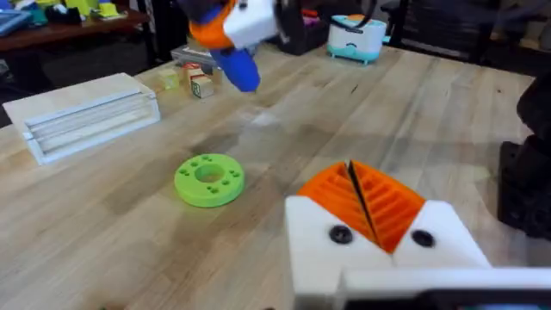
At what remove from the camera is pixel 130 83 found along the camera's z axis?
532mm

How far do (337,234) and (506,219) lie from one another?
374 mm

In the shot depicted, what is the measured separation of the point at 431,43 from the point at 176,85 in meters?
1.469

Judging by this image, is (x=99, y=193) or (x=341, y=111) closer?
(x=99, y=193)

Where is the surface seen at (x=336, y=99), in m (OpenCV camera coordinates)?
(0.127, -0.118, 0.631)

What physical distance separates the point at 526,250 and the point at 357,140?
255 millimetres

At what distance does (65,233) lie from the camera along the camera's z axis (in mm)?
345

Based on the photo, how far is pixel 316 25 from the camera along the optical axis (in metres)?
0.823

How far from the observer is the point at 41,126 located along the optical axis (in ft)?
1.445

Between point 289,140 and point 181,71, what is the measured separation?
13.79 inches

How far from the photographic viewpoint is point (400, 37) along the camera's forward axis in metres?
1.691

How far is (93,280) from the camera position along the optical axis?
30.3 cm

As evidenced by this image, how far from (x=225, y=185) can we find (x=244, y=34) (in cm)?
17.8

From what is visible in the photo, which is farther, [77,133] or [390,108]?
[390,108]

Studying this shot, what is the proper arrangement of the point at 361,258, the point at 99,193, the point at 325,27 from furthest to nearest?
the point at 325,27 → the point at 99,193 → the point at 361,258

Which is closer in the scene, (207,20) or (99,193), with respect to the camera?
(207,20)

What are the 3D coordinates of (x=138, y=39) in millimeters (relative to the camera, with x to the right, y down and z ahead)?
(-1498, -1320, 3478)

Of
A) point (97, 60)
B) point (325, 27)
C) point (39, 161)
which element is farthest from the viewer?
point (97, 60)

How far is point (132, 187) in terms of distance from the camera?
40.7cm

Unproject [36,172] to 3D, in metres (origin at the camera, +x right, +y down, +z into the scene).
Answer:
(-0.320, 0.020, 0.423)

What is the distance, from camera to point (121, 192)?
39.9 centimetres

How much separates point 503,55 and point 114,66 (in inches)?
114.49

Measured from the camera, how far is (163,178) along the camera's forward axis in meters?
0.423
